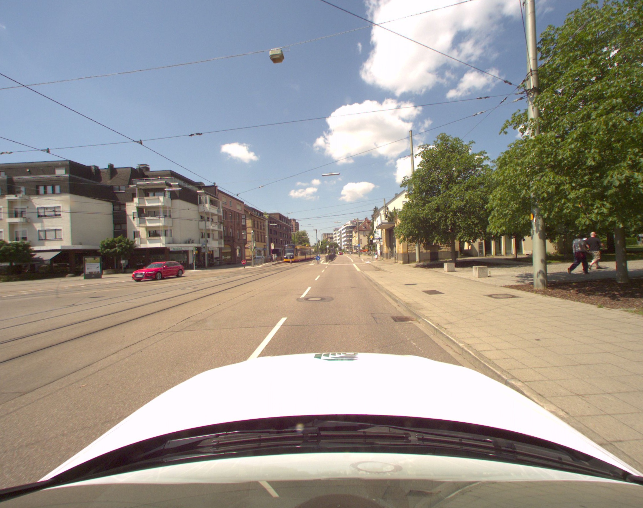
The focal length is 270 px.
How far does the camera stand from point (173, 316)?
7556mm

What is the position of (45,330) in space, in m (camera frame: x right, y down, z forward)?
(-6.60, 1.82, 6.79)

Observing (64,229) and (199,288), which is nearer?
(199,288)

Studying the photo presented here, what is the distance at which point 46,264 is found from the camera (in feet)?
103

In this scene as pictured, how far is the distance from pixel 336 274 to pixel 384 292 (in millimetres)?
9212

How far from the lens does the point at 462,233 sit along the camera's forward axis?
53.9 feet

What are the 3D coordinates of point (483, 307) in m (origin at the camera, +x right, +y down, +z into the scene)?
(3.87, 1.25, 6.23)

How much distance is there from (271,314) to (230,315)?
1109mm

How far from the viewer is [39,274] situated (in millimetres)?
32058

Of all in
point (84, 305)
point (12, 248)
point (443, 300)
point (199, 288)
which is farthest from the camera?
point (12, 248)

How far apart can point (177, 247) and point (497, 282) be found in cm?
3959

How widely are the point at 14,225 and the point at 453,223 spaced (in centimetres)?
4902

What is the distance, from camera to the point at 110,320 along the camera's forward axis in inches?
301

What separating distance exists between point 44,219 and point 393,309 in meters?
45.5

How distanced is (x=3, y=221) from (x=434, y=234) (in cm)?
4919

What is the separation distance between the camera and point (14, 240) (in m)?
34.9

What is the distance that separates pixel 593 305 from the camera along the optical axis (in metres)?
5.62

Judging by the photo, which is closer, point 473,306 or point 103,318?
point 473,306

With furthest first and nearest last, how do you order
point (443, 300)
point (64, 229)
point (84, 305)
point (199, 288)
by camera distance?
point (64, 229) > point (199, 288) > point (84, 305) > point (443, 300)

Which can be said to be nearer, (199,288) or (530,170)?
(530,170)

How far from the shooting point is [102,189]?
39208 millimetres

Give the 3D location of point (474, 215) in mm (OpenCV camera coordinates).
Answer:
(9452, -2294, 16078)

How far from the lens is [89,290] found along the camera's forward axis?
1737cm
